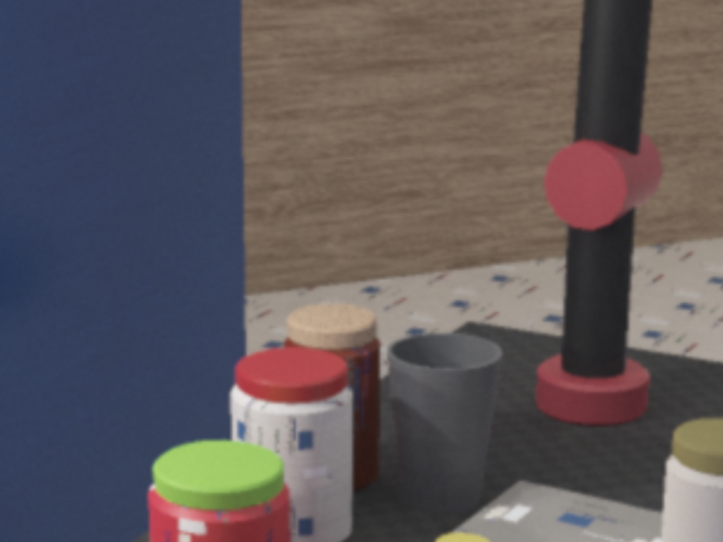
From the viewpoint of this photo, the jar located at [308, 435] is 1.19 m away.
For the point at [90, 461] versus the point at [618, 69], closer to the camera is the point at [618, 69].
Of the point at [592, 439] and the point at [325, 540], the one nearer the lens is the point at [325, 540].
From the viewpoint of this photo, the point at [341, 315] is 1.32 m away.
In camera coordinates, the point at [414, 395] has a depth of 1.27 m.
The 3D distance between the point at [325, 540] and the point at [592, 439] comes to 0.30 m.
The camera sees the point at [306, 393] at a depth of 1.19 m.
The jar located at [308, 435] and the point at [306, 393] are 0.03 m apart.
